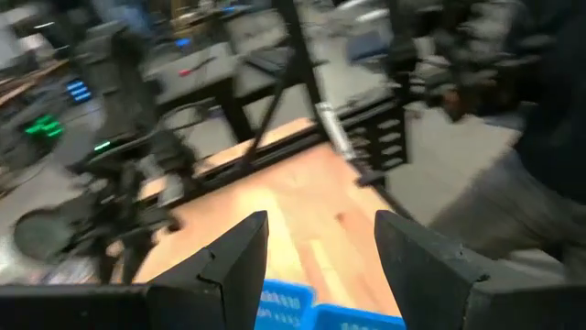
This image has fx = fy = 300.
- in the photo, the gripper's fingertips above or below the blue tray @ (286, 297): above
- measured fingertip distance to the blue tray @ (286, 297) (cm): 15.6
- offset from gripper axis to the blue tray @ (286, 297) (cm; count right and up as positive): -1.8, -12.5
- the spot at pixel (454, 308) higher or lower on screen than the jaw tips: lower
